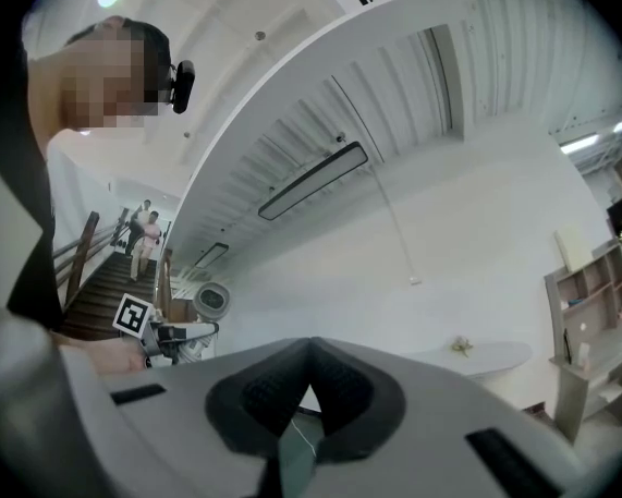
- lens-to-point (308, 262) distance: 2.00 m
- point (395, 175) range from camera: 1.56 m
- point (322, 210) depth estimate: 2.09 m
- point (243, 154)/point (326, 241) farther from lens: Point (326, 241)
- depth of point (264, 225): 2.60 m
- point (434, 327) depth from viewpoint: 1.02 m
